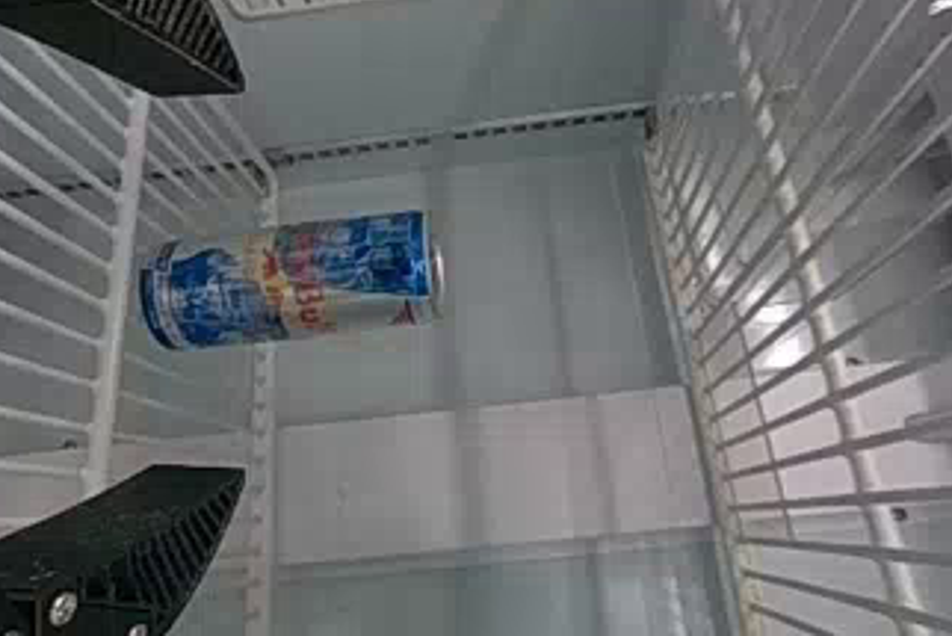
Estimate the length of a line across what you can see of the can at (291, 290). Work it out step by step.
Actual span ≈ 5.1 cm
Endpoints: (284, 225), (297, 337)
Apparent span = √((297 − 284)² + (337 − 225)²) = 113 px
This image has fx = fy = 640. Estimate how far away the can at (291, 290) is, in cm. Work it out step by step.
Distance = focal length × actual span / apparent span = 640 × 5.1 / 113 = 28.9 cm
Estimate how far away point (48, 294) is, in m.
0.475
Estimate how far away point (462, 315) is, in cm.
45.3
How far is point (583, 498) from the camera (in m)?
0.385
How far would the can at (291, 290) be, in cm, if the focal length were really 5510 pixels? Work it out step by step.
Distance = focal length × actual span / apparent span = 5510 × 5.1 / 113 = 248.7 cm
